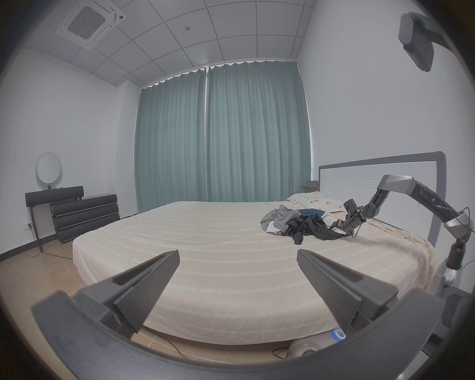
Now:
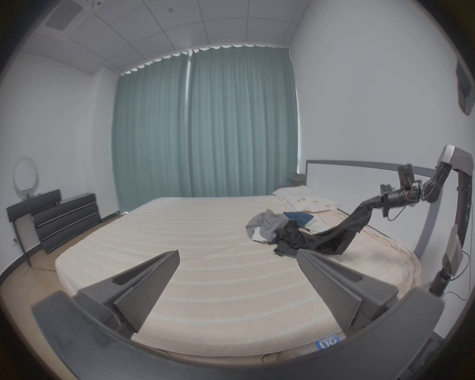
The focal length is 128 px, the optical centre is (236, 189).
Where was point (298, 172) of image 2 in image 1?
[312, 179]
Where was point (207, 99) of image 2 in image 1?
[224, 112]
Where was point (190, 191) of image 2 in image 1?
[207, 196]
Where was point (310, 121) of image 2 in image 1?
[320, 129]
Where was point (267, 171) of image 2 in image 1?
[281, 178]
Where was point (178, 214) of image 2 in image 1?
[196, 213]
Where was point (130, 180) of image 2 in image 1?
[151, 185]
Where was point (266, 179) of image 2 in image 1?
[280, 186]
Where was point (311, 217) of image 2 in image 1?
[322, 212]
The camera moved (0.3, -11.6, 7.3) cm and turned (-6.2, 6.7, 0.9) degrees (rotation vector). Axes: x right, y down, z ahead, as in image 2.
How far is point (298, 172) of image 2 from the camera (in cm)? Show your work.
In image 1: (312, 179)
Lens distortion: too large to triangulate
Depth by eye ≈ 183.1 cm
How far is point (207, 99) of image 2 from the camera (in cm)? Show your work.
In image 1: (224, 112)
Lens distortion: too large to triangulate
Depth by eye ≈ 164.8 cm
